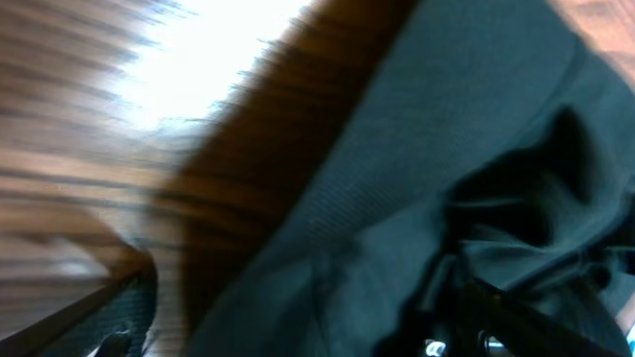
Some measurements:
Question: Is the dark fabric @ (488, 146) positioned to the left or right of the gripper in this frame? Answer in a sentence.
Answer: To bring the tool in line with the dark fabric @ (488, 146), nudge it right.

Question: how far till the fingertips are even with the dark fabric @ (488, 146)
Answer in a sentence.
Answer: The fingertips would draw even with the dark fabric @ (488, 146) after a forward move of 4.1 cm.

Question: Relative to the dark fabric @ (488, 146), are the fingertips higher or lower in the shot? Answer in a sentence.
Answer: In the shot, the fingertips appear lower than the dark fabric @ (488, 146).

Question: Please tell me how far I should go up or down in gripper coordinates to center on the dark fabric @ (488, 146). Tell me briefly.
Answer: Shift 2.7 cm up.

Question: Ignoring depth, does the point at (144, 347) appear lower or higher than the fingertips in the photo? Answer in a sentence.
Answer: In the photo, the point at (144, 347) appears lower than the fingertips.

